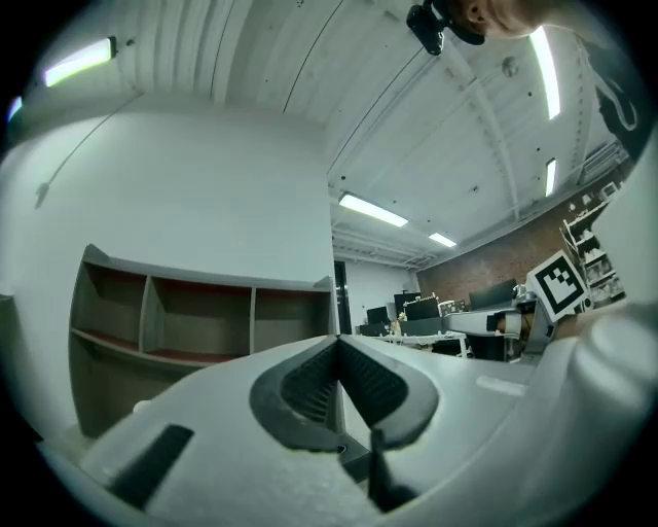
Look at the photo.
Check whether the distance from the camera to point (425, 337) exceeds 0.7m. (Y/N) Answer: Y
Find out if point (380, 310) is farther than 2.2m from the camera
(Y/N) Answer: Y
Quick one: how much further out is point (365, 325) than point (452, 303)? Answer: 1.22m
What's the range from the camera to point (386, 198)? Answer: 2.27m
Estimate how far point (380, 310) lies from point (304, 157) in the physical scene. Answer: 2.84m
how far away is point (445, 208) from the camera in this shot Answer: 2.48m
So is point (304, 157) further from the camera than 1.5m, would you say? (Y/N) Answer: N
